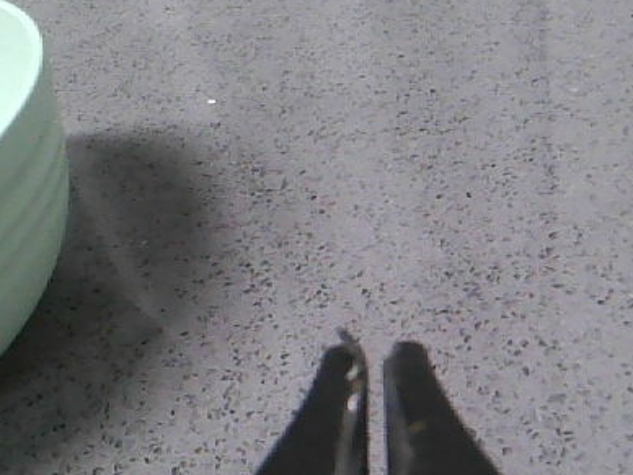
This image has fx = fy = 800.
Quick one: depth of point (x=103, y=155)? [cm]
around 38.3 centimeters
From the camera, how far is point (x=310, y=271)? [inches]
around 11.6 inches
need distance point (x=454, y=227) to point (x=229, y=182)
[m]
around 0.105 meters
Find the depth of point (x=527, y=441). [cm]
around 22.6 centimeters
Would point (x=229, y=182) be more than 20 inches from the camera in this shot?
no
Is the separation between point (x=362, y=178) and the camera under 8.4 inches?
no
